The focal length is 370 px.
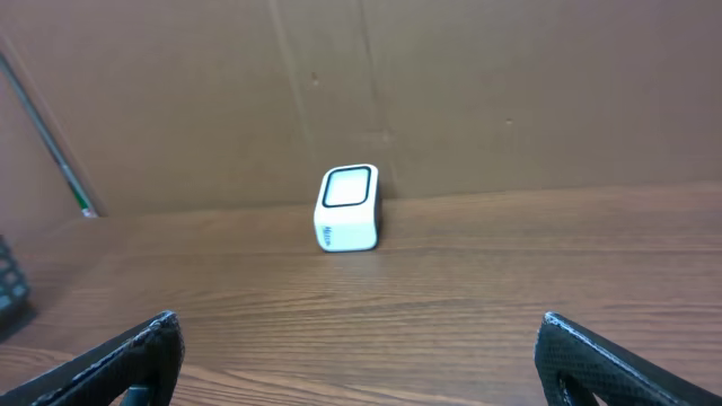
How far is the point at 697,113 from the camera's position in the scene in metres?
0.476

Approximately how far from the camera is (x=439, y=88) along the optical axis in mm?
555

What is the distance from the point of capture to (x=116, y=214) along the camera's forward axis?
92.0cm

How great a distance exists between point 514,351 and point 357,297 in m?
0.183

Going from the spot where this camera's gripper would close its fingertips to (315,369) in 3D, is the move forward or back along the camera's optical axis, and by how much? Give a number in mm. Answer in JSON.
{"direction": "forward", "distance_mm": 265}

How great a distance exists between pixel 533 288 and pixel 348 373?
0.216 meters

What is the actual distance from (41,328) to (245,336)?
34.6cm

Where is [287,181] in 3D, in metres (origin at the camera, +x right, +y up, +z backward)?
(-0.138, 0.040, -0.717)

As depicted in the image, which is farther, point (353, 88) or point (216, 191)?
point (216, 191)

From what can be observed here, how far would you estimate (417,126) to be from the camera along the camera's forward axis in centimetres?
59.2

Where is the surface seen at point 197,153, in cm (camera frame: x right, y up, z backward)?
(-32.9, 9.8, -75.1)

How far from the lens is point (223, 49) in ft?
2.060

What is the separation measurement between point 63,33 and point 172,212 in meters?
0.408

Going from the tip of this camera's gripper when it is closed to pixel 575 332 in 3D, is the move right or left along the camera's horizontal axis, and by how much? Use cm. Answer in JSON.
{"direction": "right", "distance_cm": 4.9}

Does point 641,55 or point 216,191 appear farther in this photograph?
point 216,191

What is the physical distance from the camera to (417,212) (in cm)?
59.7

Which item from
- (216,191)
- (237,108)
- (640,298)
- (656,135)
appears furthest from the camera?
(216,191)

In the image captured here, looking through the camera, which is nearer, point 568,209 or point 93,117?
point 568,209

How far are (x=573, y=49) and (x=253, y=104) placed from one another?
50.9 cm

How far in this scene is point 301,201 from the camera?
0.728 m

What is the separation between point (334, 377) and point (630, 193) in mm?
477

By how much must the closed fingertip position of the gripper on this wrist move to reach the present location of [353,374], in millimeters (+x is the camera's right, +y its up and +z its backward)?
(-3, -129, -249)

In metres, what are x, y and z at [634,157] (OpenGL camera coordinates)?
(0.398, 0.063, -0.521)

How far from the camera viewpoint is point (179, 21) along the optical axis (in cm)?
62.7

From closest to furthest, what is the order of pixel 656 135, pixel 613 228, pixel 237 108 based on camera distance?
pixel 613 228 < pixel 656 135 < pixel 237 108

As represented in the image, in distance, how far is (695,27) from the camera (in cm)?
43.8

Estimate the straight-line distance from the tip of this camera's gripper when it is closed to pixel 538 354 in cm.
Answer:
4.8
